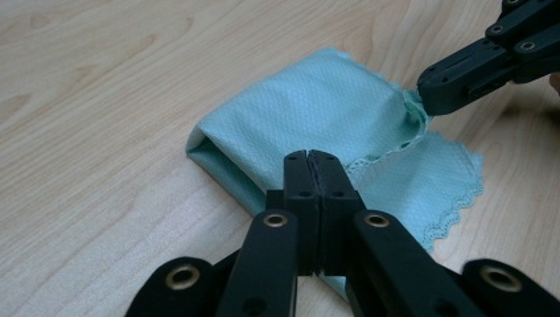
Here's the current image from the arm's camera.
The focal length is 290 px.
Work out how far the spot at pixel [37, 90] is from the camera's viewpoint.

6.4 inches

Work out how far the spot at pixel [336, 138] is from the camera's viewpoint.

4.9 inches

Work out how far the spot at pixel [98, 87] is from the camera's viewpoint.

6.7 inches

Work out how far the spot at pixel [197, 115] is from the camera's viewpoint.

6.6 inches

